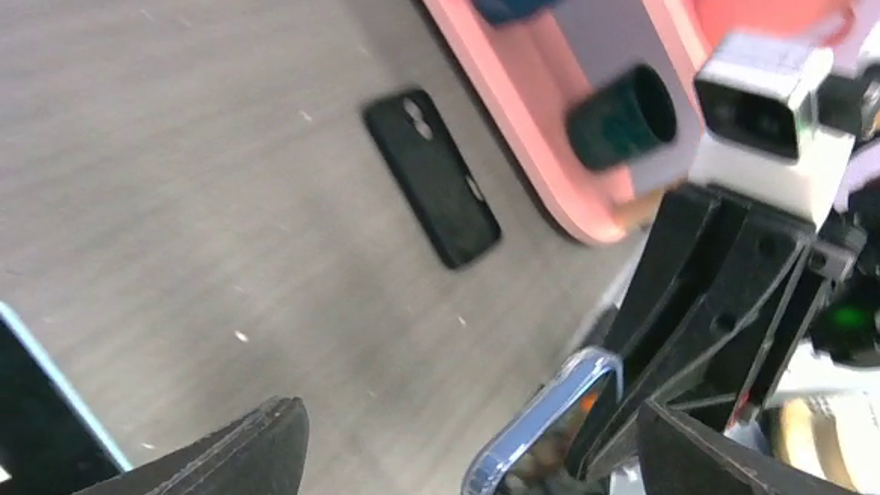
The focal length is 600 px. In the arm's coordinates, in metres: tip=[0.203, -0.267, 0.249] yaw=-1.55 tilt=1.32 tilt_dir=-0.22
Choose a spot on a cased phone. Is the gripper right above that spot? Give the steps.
Cased phone: pixel (58, 451)
Going straight down, the gripper lands at: (162, 484)
Offset right in the image ≈ -0.051 m
Offset up in the image ≈ 0.010 m
Image right, in the arm's axes = (cos(yaw), sin(yaw)) = (cos(-1.55), sin(-1.55)) = (0.021, -1.000)
Image up, in the arm's axes = (-sin(yaw), cos(yaw)) = (1.000, 0.021)
Move = offset right × image right + offset up × image up = -0.051 × (0.021, -1.000) + 0.010 × (1.000, 0.021) = (0.009, 0.051) m
Goal = tip + move = (0.203, -0.267) + (0.009, 0.051) = (0.212, -0.216) m
Length of the move = √(0.009² + 0.051²) = 0.052 m
Lined up (within 0.02 m)? 0.052 ≥ 0.02, so no
